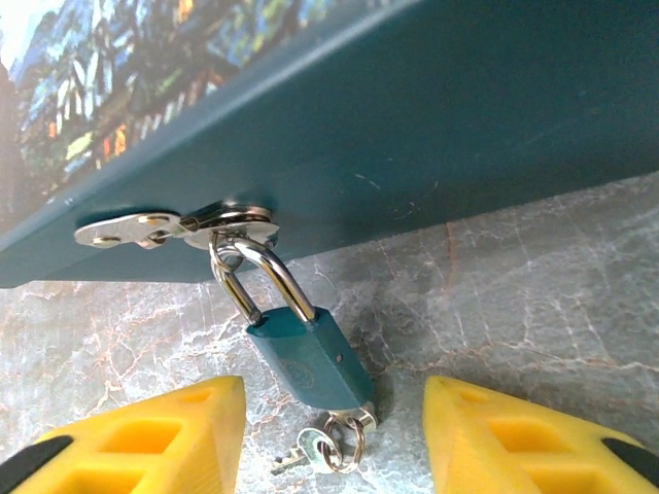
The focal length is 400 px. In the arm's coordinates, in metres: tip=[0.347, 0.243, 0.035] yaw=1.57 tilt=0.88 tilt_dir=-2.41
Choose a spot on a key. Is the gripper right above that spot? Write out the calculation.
Key: at (362, 416)
Where the gripper would land: (339, 393)
Gap right in the picture ~ -0.004 m
Gap up in the picture ~ -0.009 m
Picture right, in the arm's axes = (cos(yaw), sin(yaw)) = (cos(1.57), sin(1.57)) = (0.001, 1.000)
Picture up, in the arm's axes = (-sin(yaw), cos(yaw)) = (-1.000, 0.001)
Move = gap right * picture right + gap up * picture up = -0.004 * (0.001, 1.000) + (-0.009) * (-1.000, 0.001) = (0.009, -0.004) m
New position = tip + move = (0.347, 0.243) + (0.009, -0.004) = (0.356, 0.239) m
Length of the move = sqrt(0.009**2 + (-0.004)**2) = 0.010 m
Lined up (within 0.02 m)? 0.010 < 0.02, so yes
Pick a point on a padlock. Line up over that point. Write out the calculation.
Padlock: at (309, 360)
Where the gripper would land: (339, 393)
Gap right in the picture ~ -0.003 m
Gap up in the picture ~ 0.008 m
Picture right, in the arm's axes = (cos(yaw), sin(yaw)) = (cos(1.57), sin(1.57)) = (0.001, 1.000)
Picture up, in the arm's axes = (-sin(yaw), cos(yaw)) = (-1.000, 0.001)
Move = gap right * picture right + gap up * picture up = -0.003 * (0.001, 1.000) + 0.008 * (-1.000, 0.001) = (-0.008, -0.003) m
New position = tip + move = (0.347, 0.243) + (-0.008, -0.003) = (0.339, 0.240) m
Length of the move = sqrt((-0.008)**2 + (-0.003)**2) = 0.009 m
Already lined up (within 0.02 m)? 0.009 < 0.02, so yes
